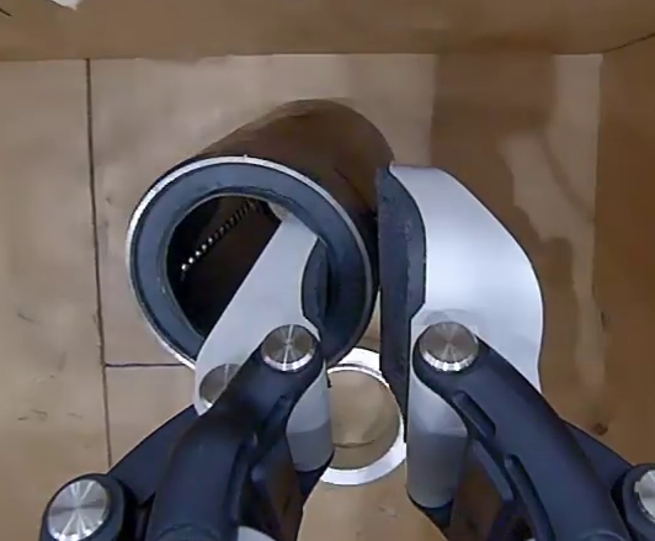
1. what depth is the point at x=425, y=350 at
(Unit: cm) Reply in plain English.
Depth: 8.7 centimeters.
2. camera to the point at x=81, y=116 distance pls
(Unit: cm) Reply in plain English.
It's 21.0 centimeters away.
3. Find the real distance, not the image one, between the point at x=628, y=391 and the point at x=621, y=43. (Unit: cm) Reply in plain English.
That's roughly 11.4 centimeters.
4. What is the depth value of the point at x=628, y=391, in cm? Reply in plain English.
The point at x=628, y=391 sits about 19.0 centimeters away.
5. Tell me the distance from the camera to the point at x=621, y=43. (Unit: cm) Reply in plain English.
16.7 centimeters, roughly.
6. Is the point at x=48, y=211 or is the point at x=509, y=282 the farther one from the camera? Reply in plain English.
The point at x=48, y=211 is more distant.
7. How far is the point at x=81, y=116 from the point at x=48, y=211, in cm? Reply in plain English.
Best guess: 3.5 centimeters.
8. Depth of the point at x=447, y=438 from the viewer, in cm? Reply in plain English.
Roughly 8.7 centimeters from the viewpoint.
